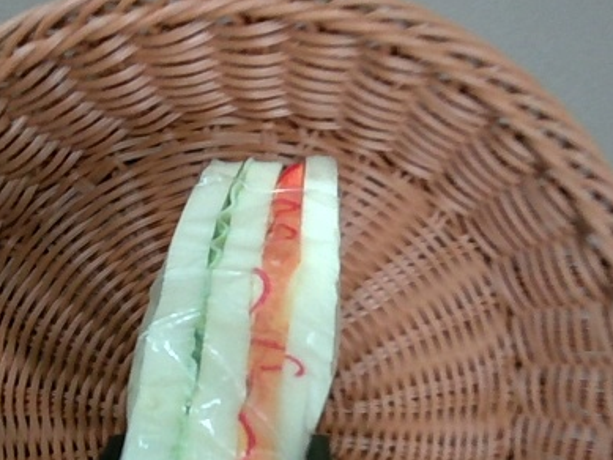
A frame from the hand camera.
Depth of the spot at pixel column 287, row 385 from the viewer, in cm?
about 14.7 centimetres

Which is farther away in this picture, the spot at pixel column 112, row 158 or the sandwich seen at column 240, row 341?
the spot at pixel column 112, row 158

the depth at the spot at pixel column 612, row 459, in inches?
about 8.3 inches

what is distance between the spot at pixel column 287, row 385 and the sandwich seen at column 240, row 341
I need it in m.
about 0.016 metres

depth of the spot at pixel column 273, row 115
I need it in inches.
about 8.8 inches

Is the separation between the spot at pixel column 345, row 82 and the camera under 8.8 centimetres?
no

